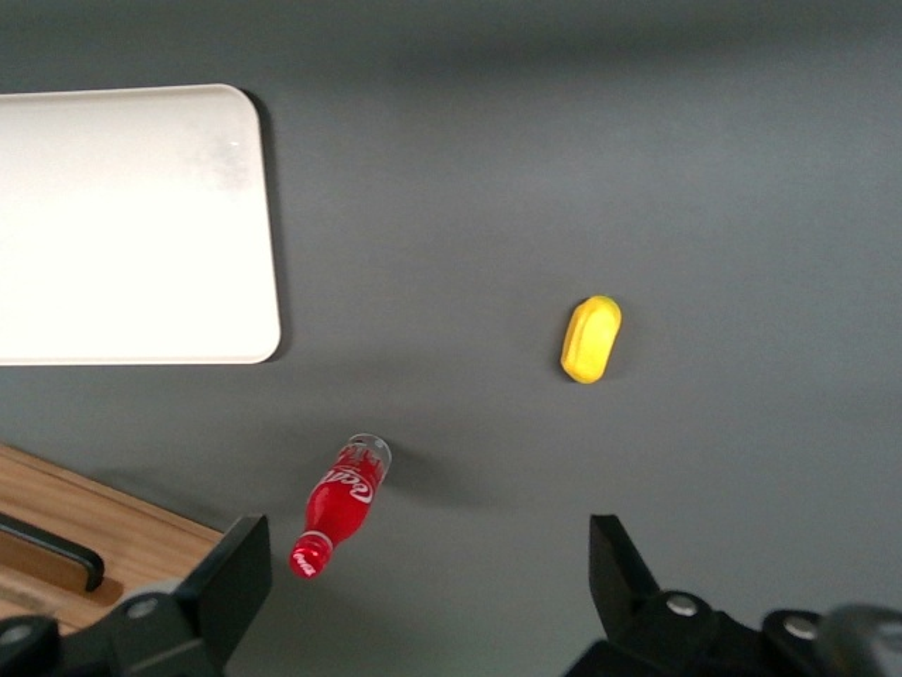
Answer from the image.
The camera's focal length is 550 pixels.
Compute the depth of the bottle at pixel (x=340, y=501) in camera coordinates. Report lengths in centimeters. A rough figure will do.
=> 46
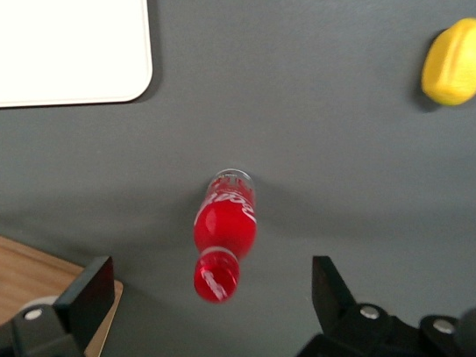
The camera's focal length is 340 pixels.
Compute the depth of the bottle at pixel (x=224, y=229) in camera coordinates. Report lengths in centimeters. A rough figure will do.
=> 26
